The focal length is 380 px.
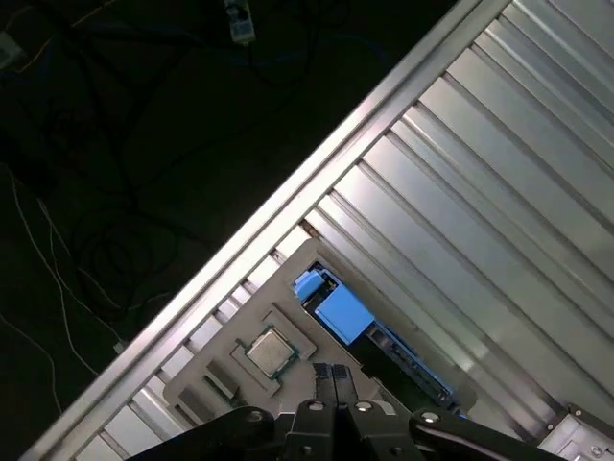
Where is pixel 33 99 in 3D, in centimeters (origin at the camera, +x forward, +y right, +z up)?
(121.0, -88.3, 43.9)

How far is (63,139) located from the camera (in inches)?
47.60

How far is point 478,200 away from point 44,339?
1.370m

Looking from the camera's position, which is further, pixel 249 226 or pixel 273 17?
pixel 273 17

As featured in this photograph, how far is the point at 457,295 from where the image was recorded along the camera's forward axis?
358 millimetres

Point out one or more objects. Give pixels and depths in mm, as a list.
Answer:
- processor chip (270, 352): 340 mm
- grey tray (206, 369): 329 mm

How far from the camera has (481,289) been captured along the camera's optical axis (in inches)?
14.10

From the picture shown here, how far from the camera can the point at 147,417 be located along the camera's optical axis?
0.359 meters

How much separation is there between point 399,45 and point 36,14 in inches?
45.99

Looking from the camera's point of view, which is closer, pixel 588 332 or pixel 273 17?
pixel 588 332

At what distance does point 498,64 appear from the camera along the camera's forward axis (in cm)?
36.5

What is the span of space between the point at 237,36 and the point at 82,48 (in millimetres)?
483

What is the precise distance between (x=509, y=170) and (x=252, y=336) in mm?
290

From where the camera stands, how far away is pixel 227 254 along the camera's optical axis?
1.190 ft

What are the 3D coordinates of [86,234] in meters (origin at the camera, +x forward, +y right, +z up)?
(1.208, -0.706, 0.003)

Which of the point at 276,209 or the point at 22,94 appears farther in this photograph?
the point at 22,94

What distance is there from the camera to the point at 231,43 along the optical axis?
1.209 metres

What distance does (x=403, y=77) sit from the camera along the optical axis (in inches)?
14.32
